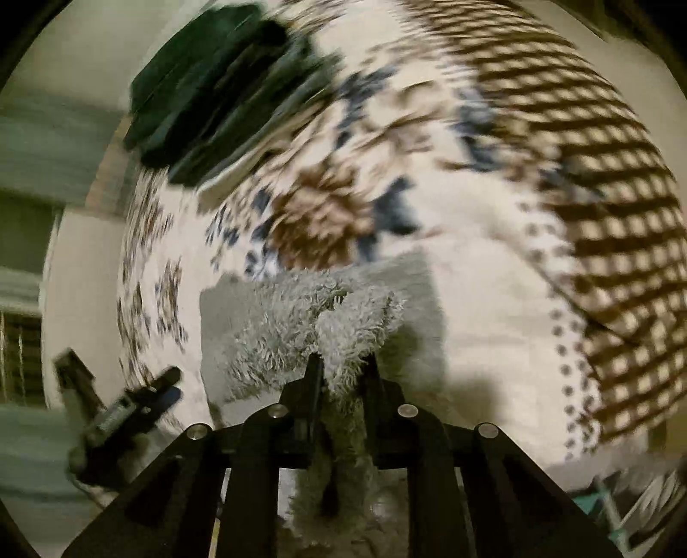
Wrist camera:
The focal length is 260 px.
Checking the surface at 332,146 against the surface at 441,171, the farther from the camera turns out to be the surface at 332,146.
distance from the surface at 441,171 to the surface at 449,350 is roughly 149 mm
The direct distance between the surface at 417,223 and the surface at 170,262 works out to 548 mm.
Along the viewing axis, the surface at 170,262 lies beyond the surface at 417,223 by 300 mm.
